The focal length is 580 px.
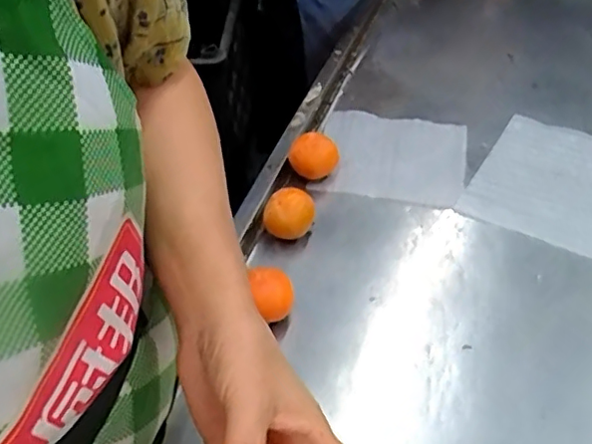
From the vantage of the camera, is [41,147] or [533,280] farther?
[533,280]

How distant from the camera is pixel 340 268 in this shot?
22.96 inches

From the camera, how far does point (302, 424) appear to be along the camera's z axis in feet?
0.991

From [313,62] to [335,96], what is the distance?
25.3 cm

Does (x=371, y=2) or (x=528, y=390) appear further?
(x=371, y=2)

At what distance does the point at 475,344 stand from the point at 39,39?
43.3 centimetres

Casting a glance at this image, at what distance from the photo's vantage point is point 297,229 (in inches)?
23.02

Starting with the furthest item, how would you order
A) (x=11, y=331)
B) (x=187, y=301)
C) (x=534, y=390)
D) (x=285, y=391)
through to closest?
1. (x=534, y=390)
2. (x=187, y=301)
3. (x=285, y=391)
4. (x=11, y=331)

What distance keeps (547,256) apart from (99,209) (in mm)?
462

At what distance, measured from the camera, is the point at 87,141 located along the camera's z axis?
0.856 ft

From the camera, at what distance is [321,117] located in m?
0.756

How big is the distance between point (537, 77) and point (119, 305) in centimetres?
67.7

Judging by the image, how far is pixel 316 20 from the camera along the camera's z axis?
979 millimetres

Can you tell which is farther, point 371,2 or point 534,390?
point 371,2

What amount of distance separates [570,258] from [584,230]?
0.040 m

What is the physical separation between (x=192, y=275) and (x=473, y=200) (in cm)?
39.9

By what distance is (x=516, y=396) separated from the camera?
48.8cm

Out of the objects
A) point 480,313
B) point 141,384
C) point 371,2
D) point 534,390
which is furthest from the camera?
point 371,2

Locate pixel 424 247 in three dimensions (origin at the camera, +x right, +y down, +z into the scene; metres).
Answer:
(0.132, 0.026, 0.600)

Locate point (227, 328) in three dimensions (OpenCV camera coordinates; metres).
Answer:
(-0.037, 0.058, 0.316)

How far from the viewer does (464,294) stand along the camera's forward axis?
56.5 cm

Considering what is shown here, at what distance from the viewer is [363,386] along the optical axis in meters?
0.493

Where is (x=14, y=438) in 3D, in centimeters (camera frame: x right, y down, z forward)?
(-11.5, 8.9, 23.8)
